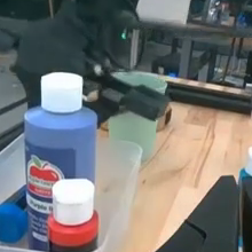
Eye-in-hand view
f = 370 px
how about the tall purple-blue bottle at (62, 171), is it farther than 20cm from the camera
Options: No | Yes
Yes
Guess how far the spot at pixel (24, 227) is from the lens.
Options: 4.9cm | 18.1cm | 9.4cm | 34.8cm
34.8cm
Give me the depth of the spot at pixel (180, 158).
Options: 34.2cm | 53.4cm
53.4cm
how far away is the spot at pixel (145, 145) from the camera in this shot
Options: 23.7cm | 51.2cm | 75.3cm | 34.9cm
51.2cm
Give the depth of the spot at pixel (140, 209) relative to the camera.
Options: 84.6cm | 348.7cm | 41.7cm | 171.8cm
41.7cm
